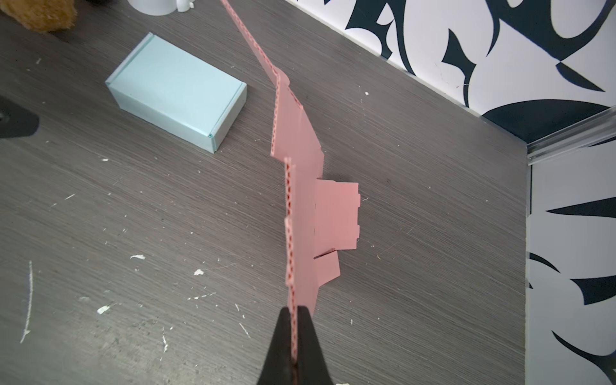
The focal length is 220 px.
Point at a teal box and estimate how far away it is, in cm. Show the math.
Position in the image: (163, 84)
Edge pixels: (157, 125), (194, 56)
Size in pixels = sqrt((194 - 157)**2 + (125 - 56)**2) = 78 px
Actual size ~ 11.1 cm
Distance = focal length * actual size / size in pixels = 220 * 11.1 / 78 = 31.3 cm
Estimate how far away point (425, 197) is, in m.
0.391
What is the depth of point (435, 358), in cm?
31.2
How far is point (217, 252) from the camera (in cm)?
29.0
